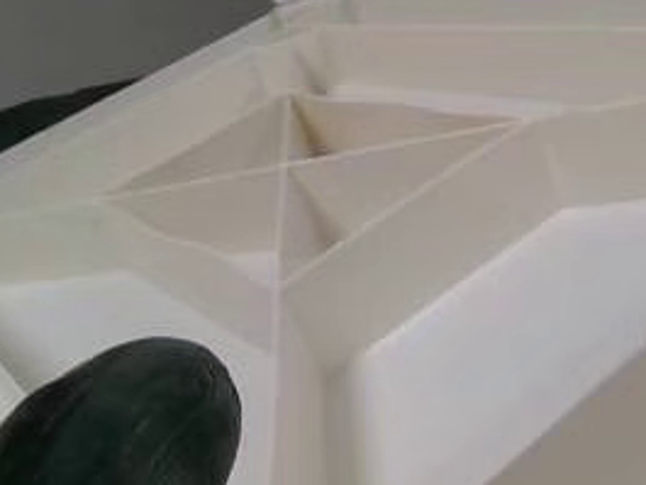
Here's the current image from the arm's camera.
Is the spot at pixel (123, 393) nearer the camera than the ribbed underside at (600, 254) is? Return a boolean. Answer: True
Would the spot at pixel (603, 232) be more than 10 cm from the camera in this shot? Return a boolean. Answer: True
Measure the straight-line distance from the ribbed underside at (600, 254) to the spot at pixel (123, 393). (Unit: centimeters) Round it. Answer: Just about 18 cm.
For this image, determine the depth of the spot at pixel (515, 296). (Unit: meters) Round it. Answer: Somewhere near 0.24 m.
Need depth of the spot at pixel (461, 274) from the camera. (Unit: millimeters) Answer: Its depth is about 261 mm.
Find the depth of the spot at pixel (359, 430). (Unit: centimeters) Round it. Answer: Approximately 22 cm.
